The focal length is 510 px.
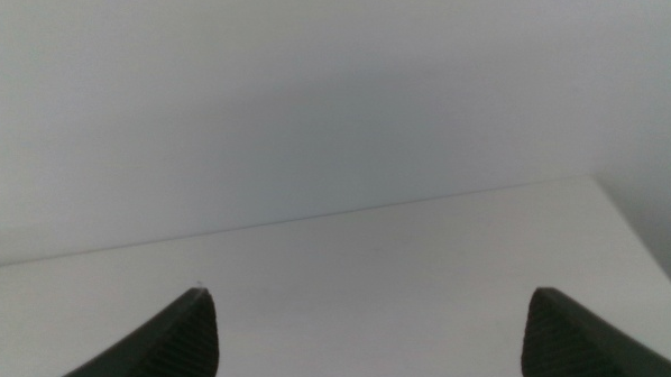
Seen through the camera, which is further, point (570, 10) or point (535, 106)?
point (535, 106)

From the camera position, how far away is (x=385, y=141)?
598mm

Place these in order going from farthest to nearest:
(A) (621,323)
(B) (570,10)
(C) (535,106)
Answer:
(C) (535,106) > (B) (570,10) > (A) (621,323)

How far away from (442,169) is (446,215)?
57mm

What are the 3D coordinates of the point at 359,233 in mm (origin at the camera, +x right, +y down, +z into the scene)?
(29, 54, 603)

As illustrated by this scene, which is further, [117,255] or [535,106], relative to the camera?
[117,255]

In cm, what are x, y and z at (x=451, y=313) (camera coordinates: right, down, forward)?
(10.6, 11.5, 46.3)

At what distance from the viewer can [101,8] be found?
53.5 cm

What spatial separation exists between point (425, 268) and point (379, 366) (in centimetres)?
13.2

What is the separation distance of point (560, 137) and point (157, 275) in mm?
502

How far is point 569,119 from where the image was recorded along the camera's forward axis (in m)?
0.572

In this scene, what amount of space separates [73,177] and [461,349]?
517mm

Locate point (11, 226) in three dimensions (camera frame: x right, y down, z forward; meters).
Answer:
(-0.444, 0.052, 0.699)

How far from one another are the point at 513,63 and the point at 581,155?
0.482 feet

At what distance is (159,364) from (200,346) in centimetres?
1.9

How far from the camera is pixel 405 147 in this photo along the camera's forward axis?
1.970ft

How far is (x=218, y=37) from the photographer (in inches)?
21.43

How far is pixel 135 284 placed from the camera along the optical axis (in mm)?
608

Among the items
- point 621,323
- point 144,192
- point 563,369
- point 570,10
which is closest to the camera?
point 563,369

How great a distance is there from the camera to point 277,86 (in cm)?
57.0

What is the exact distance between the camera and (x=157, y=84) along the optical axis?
57.8 centimetres

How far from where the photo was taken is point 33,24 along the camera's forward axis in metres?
0.547

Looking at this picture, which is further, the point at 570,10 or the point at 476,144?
the point at 476,144
